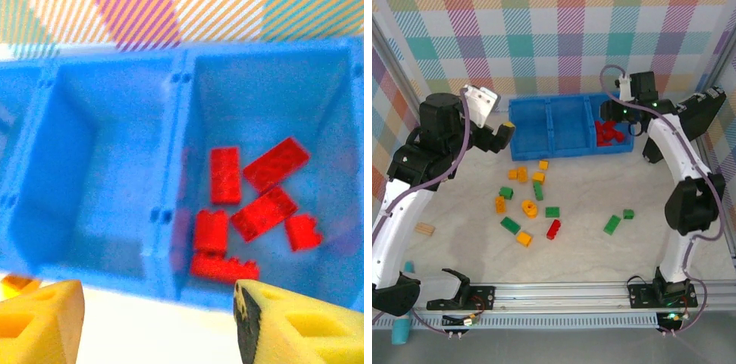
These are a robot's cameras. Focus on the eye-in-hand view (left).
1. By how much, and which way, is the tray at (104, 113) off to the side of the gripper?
70 millimetres left
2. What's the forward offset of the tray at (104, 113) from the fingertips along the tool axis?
334 millimetres
